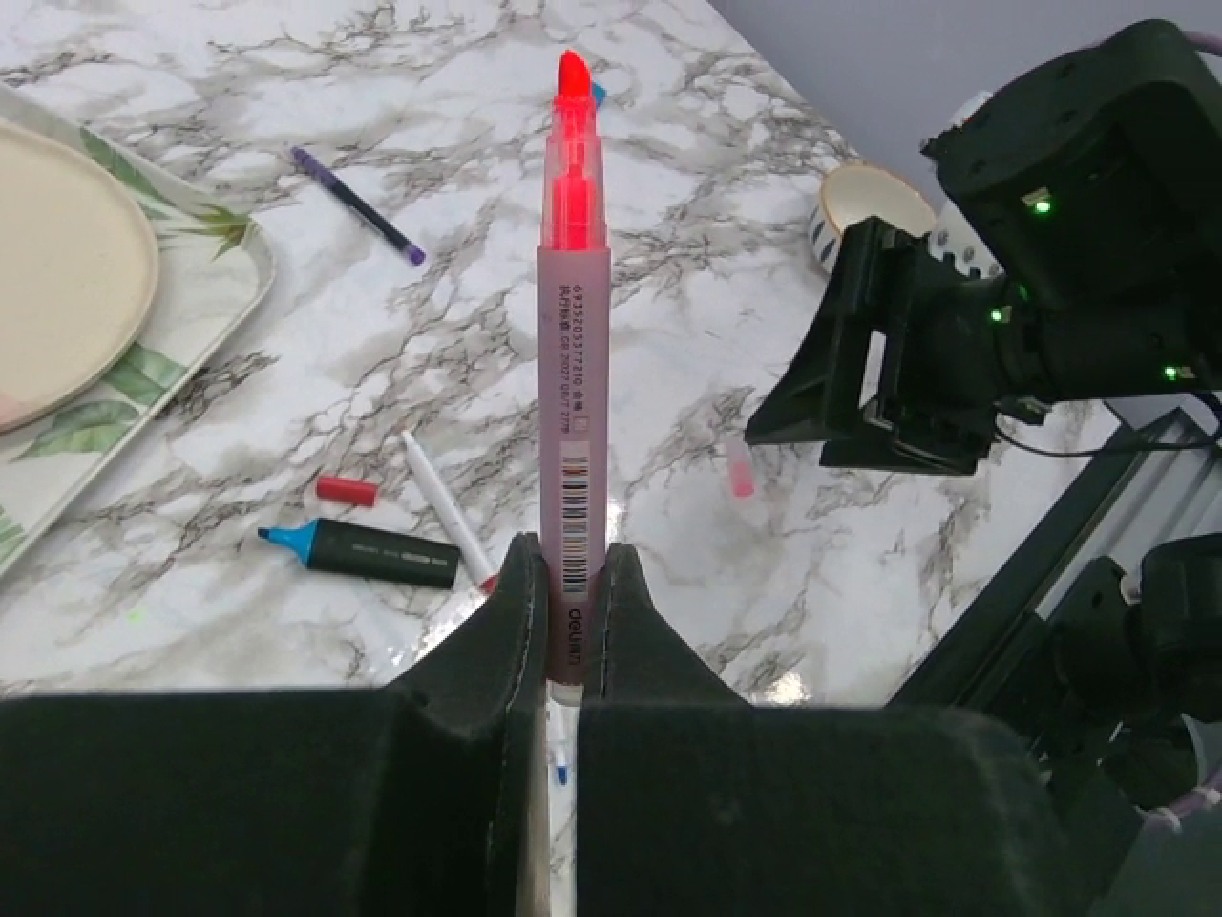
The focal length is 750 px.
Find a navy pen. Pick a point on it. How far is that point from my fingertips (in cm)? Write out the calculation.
Where the fingertips would meet: pixel (584, 562), depth ≈ 14.9 cm
Navy pen: pixel (333, 545), depth ≈ 37.3 cm
Forward = object depth − fingertip depth = 37.3 − 14.9 = 22.4 cm
Right of the fingertips ≈ -13.5 cm
Down from the fingertips ≈ 2.0 cm
Straight-line distance = √(forward² + right² + down²) = √(22.4² + (-13.5)² + 2.0²) = 26.2 cm
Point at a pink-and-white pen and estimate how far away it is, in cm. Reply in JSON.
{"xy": [575, 256], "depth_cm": 10.6}
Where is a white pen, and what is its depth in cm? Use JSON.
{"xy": [426, 476], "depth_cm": 41.4}
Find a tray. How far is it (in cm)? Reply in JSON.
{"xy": [218, 266], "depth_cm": 43.5}
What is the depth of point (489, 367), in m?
0.47
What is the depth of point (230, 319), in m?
0.42
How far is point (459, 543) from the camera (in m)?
0.40
